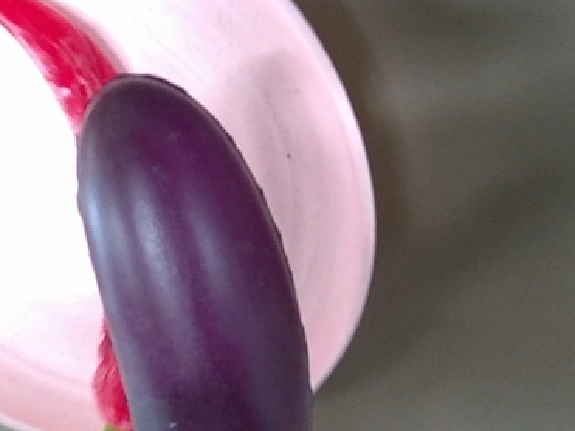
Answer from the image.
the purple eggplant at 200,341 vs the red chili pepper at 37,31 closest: The purple eggplant.
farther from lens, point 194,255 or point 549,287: Point 549,287.
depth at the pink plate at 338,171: 184 mm.
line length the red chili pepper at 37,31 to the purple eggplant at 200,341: 123 mm.
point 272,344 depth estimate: 121 mm.
